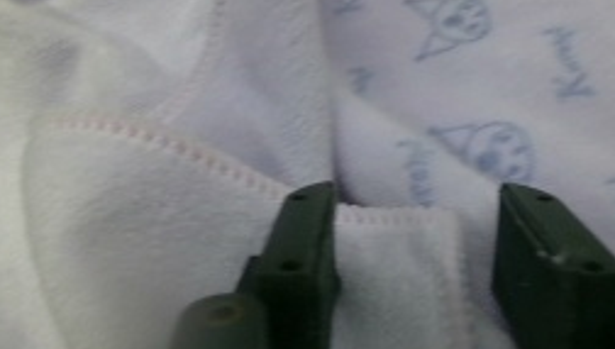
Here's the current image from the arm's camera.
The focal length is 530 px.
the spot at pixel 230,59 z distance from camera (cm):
16.4
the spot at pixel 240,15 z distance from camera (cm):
16.8
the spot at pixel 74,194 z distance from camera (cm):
12.3
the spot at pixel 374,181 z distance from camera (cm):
13.5
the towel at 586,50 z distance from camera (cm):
14.6
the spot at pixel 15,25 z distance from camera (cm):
21.0
